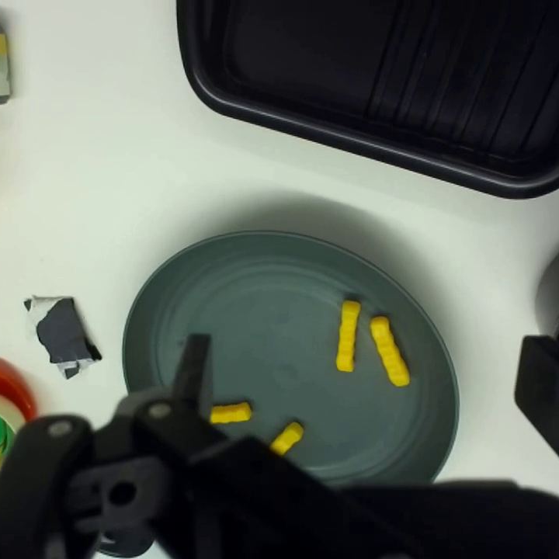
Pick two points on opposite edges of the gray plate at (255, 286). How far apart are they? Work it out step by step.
True span ≈ 24.1 cm
Opposite edges: (150, 279), (456, 422)
Span in the image = sqrt((456 - 150)^2 + (422 - 279)^2) = 338 px
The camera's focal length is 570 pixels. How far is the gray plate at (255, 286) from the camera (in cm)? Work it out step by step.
Depth = focal length * true span / span in the image = 570 * 24.1 / 338 = 40.6 cm
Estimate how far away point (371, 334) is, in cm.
41.1
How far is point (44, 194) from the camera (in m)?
0.470
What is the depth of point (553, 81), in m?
0.324
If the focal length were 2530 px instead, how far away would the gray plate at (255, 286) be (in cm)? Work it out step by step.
Depth = focal length * true span / span in the image = 2530 * 24.1 / 338 = 180.4 cm
